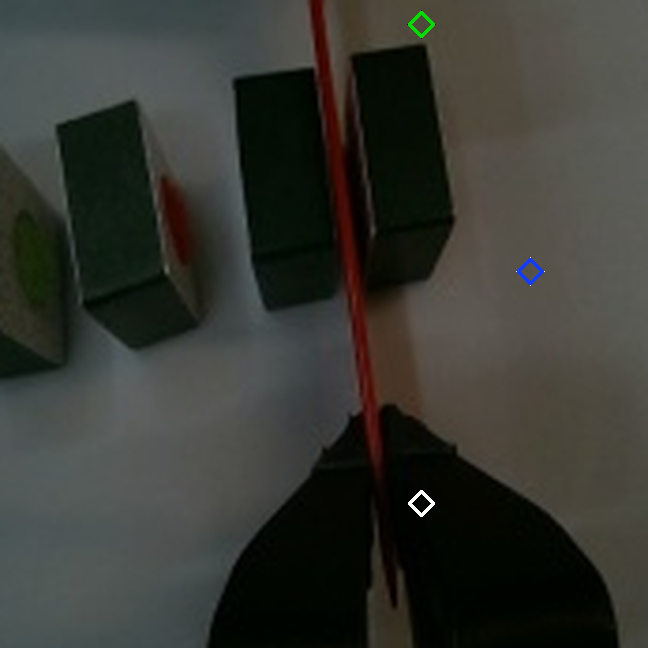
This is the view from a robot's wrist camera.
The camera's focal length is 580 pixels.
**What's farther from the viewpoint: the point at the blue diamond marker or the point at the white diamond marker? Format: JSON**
{"estimate": "point at the blue diamond marker"}

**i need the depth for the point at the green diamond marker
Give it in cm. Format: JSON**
{"estimate_cm": 17.7}

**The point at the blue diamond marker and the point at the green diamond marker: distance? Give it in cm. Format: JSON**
{"estimate_cm": 6.6}

